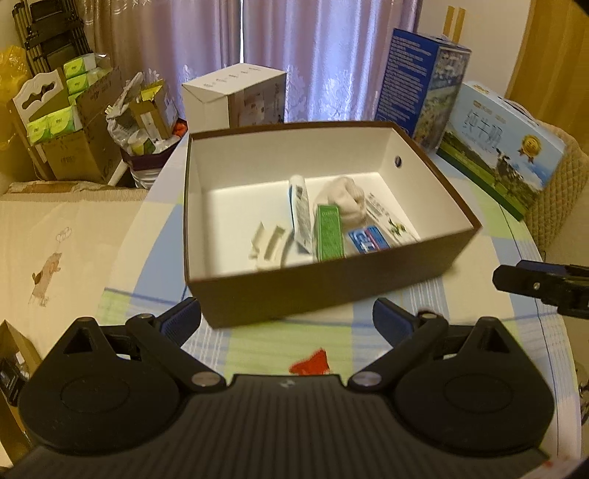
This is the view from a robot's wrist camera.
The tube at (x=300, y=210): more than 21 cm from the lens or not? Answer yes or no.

Yes

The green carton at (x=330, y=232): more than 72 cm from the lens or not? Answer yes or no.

No

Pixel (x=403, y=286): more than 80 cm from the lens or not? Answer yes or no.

No

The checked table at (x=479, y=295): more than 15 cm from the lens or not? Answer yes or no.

Yes

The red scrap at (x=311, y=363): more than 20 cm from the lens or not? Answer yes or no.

Yes

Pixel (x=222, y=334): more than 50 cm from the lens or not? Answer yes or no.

No

